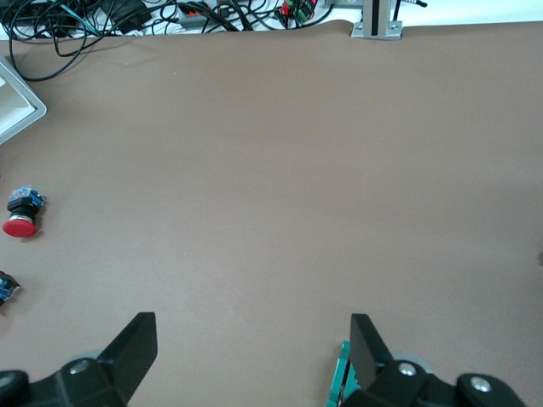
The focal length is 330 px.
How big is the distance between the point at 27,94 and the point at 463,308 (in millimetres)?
782

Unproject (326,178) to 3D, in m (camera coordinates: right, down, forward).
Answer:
(0.071, -0.033, 0.430)

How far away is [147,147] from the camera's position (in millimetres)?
537

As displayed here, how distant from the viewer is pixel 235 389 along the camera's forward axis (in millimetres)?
322

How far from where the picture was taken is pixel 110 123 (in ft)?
1.947

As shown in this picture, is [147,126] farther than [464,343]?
Yes

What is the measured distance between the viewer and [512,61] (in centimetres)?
46.3

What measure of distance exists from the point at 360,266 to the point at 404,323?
0.070m

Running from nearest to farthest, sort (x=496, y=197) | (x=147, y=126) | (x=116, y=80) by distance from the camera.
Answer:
1. (x=496, y=197)
2. (x=147, y=126)
3. (x=116, y=80)

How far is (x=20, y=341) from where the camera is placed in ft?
1.322

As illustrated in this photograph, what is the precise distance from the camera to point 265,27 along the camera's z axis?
0.653 m

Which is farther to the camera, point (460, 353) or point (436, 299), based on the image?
point (436, 299)

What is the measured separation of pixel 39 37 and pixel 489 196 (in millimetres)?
1052

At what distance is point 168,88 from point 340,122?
0.332m

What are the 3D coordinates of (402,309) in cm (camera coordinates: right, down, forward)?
(13.2, 10.6, 32.8)

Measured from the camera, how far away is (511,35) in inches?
19.24

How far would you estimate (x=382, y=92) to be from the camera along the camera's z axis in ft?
1.594

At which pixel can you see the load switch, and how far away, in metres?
(341, 382), 0.268 metres
